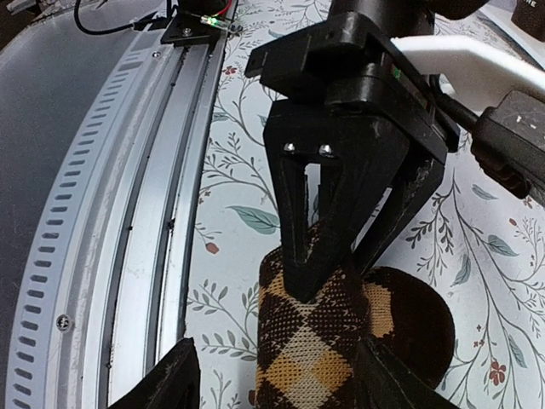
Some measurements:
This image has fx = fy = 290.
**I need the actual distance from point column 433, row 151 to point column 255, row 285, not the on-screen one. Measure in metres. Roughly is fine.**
About 0.11 meters.

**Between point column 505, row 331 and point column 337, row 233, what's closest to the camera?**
Pretty sure it's point column 337, row 233.

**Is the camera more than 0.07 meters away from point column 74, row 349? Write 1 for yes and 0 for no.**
1

